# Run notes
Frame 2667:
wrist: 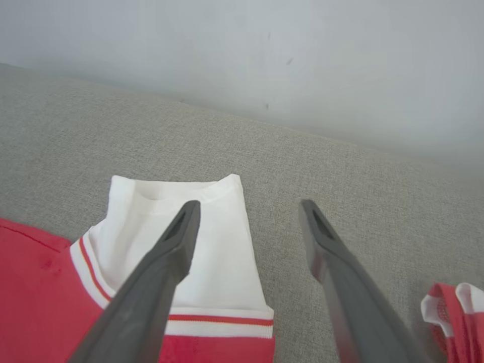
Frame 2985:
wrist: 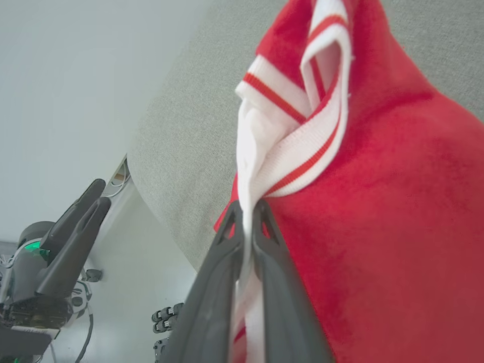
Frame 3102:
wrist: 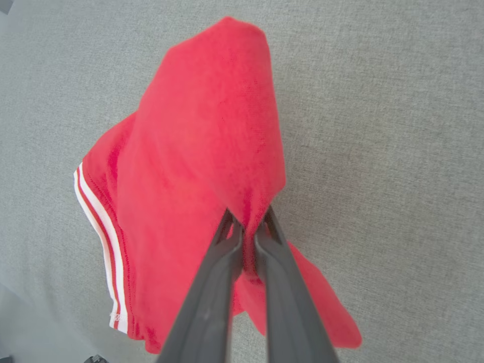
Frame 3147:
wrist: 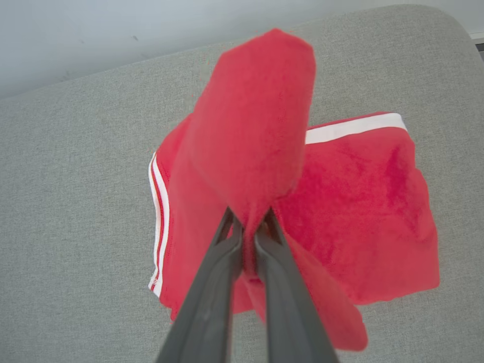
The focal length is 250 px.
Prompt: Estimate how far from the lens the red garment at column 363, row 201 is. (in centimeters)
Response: 18.9

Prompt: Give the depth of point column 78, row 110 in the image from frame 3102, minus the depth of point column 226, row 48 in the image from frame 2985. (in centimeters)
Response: -7.4

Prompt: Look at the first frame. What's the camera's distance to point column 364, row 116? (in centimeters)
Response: 38.2

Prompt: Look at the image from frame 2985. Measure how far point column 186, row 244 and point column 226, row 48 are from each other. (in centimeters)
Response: 27.3

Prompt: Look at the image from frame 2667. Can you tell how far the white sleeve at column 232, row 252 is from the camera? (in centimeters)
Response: 18.9

